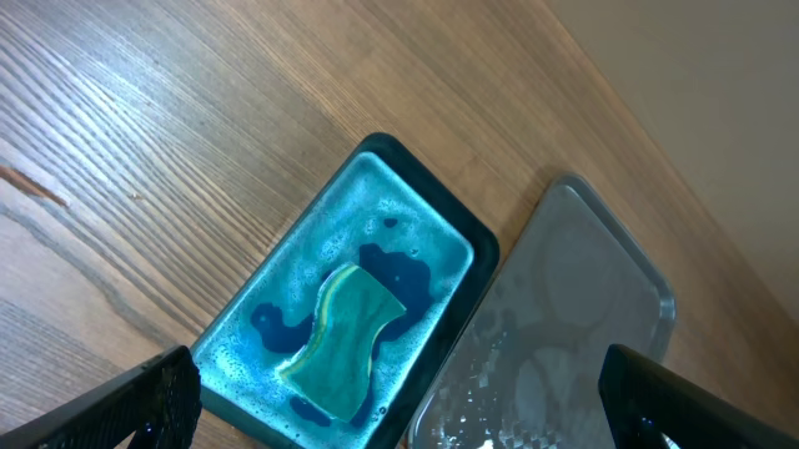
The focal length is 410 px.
Along the line the hand is pointing, how far ahead of the fingertips does the tub at column 400, row 373 lie? 216 millimeters
From the hand camera, give the tub at column 400, row 373's vertical offset from the gripper centerline. Down 227 millimeters
